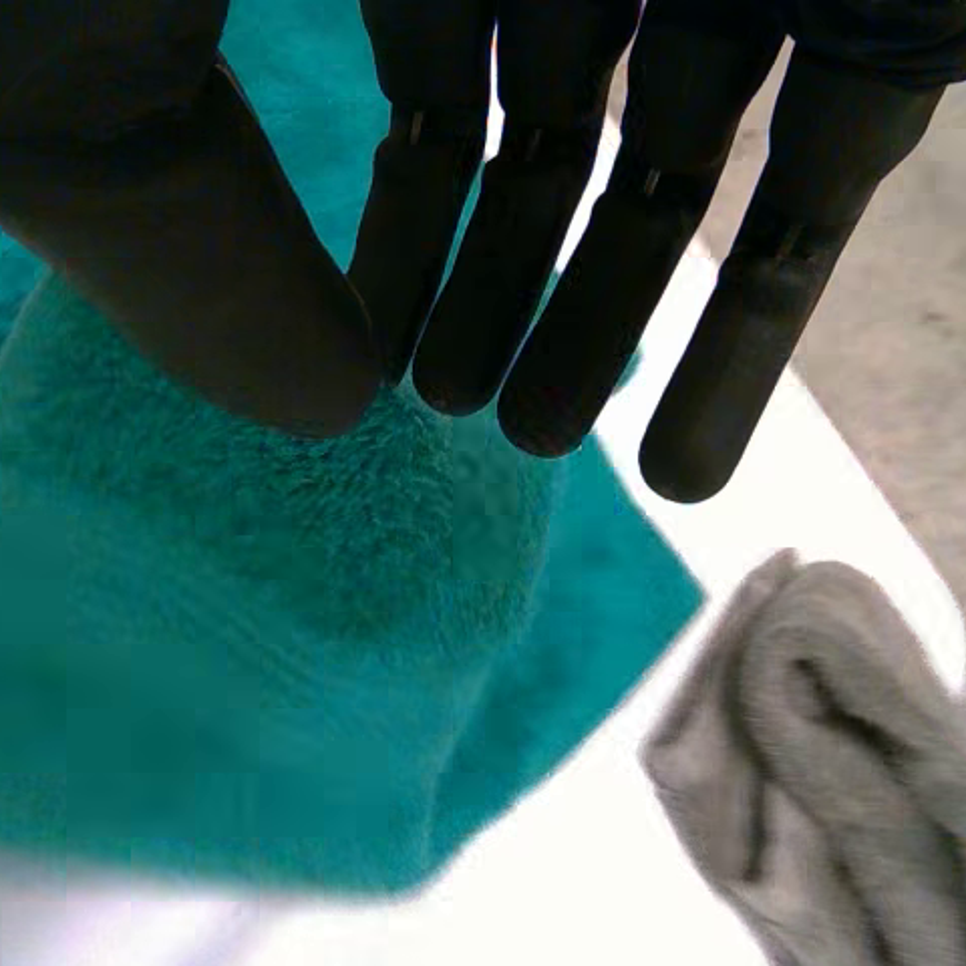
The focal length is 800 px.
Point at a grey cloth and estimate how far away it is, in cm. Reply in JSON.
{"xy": [826, 789], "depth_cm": 32.0}
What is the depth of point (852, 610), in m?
0.384
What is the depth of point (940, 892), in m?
0.308
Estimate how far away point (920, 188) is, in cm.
57.2
